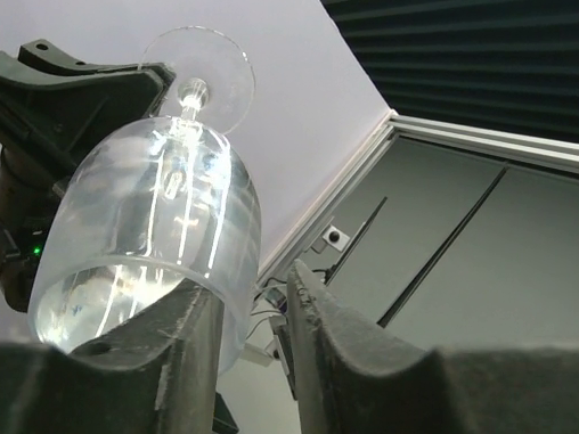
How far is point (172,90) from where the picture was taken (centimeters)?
roughly 26.1 cm
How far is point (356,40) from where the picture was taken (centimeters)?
roughly 328.4 cm
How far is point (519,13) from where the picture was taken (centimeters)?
roughly 212.2 cm
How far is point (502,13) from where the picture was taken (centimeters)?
roughly 218.9 cm
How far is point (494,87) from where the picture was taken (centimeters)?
roughly 263.3 cm
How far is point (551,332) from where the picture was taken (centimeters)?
roughly 248.1 cm
